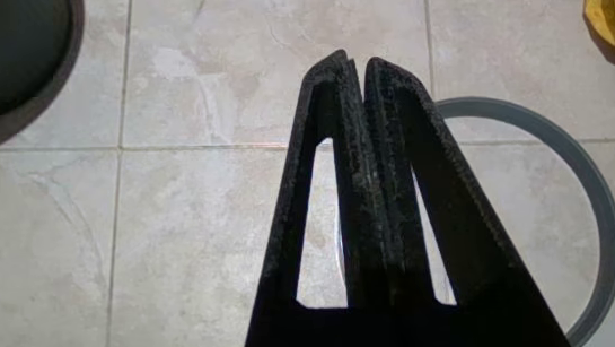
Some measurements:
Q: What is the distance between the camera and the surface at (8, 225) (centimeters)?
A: 69.1 cm
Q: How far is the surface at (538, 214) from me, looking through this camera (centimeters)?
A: 68.2 cm
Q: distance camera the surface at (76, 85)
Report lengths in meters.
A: 0.718 m
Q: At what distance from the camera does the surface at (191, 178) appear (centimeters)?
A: 69.7 cm
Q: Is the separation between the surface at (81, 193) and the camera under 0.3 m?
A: no
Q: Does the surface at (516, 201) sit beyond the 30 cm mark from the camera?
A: yes
